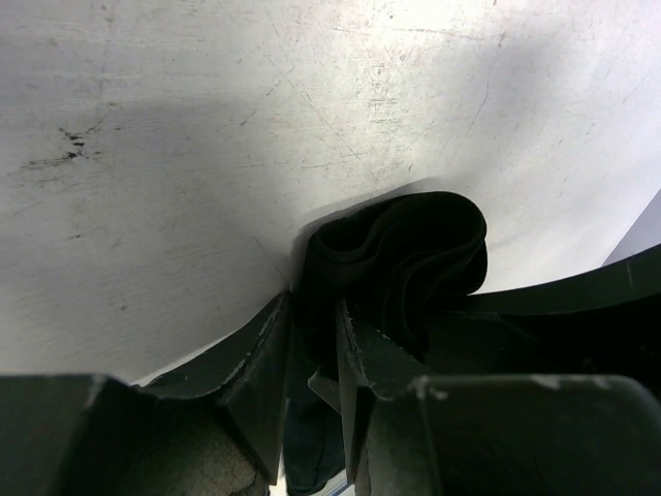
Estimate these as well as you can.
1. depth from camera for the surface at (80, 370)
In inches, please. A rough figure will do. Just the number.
4
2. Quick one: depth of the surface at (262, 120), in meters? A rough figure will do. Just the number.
0.10
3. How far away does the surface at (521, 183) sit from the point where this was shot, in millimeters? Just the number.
231
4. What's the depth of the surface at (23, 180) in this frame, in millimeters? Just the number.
76
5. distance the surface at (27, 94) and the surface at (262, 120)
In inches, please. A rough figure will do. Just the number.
2
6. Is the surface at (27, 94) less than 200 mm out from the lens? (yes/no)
Yes
